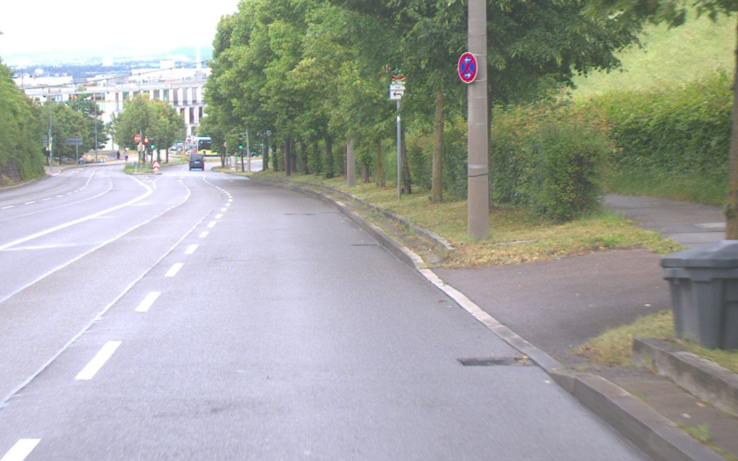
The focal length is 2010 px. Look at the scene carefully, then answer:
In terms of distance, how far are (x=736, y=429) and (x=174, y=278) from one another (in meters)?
15.4

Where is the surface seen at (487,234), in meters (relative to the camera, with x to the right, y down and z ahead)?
(1.82, 0.05, 30.93)

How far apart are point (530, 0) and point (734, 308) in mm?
20091

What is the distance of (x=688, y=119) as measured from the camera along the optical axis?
37893 mm

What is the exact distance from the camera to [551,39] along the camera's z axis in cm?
3143

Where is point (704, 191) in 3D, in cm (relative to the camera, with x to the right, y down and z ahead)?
(602, -69, 3627)

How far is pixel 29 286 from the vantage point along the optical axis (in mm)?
23751

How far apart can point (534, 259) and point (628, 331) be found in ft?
31.6

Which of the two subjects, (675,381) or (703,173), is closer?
(675,381)

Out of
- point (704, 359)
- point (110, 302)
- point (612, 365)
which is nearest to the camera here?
point (704, 359)

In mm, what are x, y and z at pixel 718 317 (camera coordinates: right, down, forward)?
(2149, 531, 12460)

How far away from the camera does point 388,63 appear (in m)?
42.9

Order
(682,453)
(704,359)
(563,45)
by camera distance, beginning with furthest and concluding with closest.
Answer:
(563,45) → (704,359) → (682,453)

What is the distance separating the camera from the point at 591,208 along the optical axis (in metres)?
29.0

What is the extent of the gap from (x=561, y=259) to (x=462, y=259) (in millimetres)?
2224

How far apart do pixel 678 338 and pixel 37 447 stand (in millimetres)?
5776

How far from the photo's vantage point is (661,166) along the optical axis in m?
41.0

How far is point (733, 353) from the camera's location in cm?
1235

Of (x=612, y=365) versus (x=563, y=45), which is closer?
(x=612, y=365)

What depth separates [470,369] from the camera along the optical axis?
15.0 meters

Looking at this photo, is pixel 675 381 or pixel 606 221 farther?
pixel 606 221

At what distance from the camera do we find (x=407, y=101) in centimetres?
5105

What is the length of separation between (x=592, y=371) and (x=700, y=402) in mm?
2360
